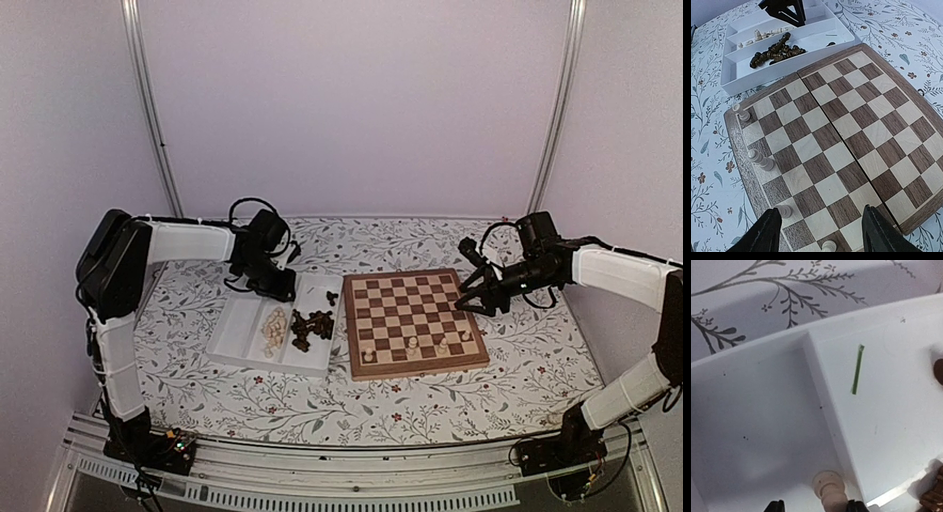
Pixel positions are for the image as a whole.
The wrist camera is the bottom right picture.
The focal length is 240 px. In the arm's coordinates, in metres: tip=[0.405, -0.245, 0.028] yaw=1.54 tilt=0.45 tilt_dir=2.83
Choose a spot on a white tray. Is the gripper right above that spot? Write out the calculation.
White tray: at (734, 422)
Going straight down, the gripper lands at: (811, 492)
Gap right in the picture ≈ -0.037 m
Gap up in the picture ≈ 0.037 m
Picture right, in the arm's axes = (cos(yaw), sin(yaw)) = (cos(1.54), sin(1.54)) = (0.031, 1.000)
Picture up, in the arm's axes = (-sin(yaw), cos(yaw)) = (-1.000, 0.031)
Move = gap right × picture right + gap up × picture up = -0.037 × (0.031, 1.000) + 0.037 × (-1.000, 0.031) = (-0.038, -0.036) m
New position = tip + move = (0.405, -0.245) + (-0.038, -0.036) = (0.367, -0.281) m
Distance to move = √((-0.038)² + (-0.036)²) = 0.052 m
Lined up (within 0.02 m)? 0.052 ≥ 0.02, so no
